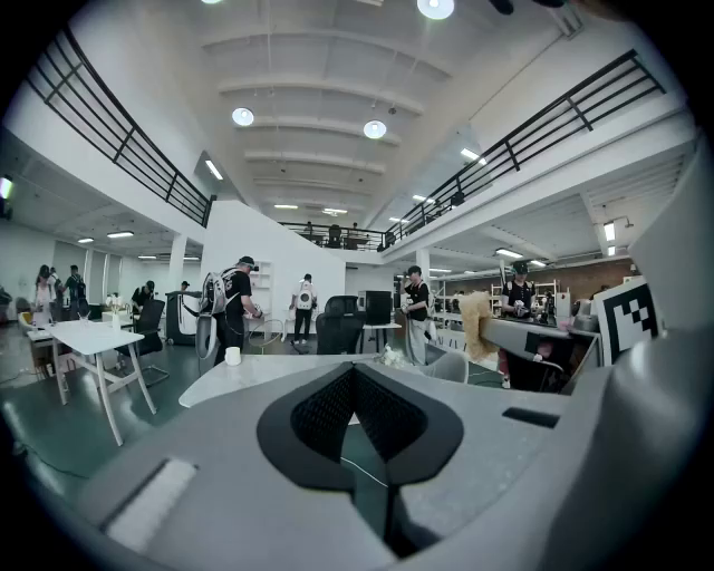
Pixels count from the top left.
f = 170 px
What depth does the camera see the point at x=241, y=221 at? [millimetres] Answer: around 3729 millimetres
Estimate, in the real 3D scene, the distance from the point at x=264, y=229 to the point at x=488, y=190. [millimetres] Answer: around 4838 millimetres
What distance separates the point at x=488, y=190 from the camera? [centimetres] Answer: around 215.0 centimetres
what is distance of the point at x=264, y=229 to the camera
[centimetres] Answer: around 391.7 centimetres
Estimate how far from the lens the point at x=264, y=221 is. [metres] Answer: around 3.930 metres
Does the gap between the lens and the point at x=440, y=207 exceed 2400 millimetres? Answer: yes
